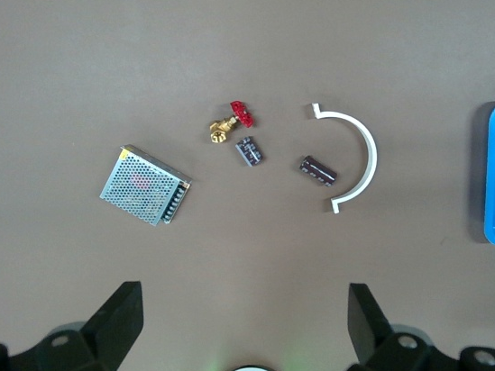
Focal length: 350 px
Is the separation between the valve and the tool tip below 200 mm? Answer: no
